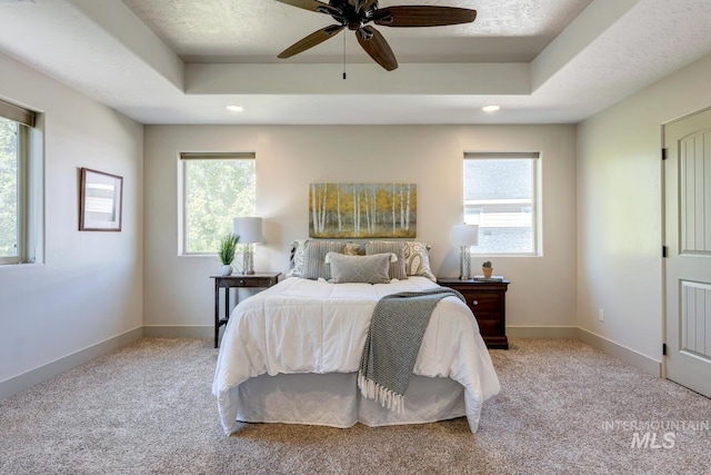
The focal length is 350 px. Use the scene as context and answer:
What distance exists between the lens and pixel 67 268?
120 inches

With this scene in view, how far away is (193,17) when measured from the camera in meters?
2.51

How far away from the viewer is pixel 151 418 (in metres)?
2.22

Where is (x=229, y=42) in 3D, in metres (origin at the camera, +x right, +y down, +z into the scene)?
(-1.02, -1.58, 2.85)

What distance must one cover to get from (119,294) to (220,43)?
8.86 ft

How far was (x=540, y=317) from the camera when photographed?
401cm

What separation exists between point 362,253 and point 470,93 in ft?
5.99

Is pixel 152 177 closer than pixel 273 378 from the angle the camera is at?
No

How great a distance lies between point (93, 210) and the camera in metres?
3.35

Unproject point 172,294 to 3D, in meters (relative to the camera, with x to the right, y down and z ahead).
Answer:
(-2.11, 0.65, 4.05)

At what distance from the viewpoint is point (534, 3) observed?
7.77 ft

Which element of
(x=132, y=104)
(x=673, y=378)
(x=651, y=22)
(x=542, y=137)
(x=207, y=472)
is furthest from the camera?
(x=542, y=137)

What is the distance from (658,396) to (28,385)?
4633 mm

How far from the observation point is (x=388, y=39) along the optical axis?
9.30 ft

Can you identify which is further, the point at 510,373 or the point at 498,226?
the point at 498,226

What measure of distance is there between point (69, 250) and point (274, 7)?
267 centimetres

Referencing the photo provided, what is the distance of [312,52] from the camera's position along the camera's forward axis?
299 cm

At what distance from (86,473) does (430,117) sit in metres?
3.85

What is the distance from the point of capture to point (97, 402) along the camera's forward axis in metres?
2.44

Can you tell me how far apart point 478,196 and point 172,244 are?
3.61 metres

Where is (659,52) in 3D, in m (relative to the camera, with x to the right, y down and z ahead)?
(2.10, -1.27, 2.43)

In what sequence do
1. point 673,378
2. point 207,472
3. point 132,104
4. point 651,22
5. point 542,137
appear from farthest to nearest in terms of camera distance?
point 542,137 → point 132,104 → point 673,378 → point 651,22 → point 207,472

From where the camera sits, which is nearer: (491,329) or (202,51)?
(202,51)
